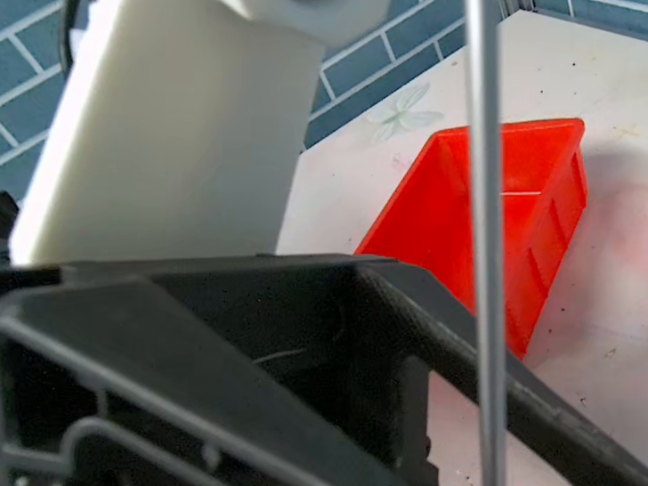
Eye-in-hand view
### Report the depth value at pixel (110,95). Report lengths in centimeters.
about 11.6 centimeters

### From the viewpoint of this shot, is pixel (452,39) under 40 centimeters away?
no

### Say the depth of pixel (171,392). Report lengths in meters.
about 0.080 meters

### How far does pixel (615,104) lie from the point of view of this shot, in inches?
about 21.6 inches

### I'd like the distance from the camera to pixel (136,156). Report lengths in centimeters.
about 12.1 centimeters

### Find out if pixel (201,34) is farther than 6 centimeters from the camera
yes

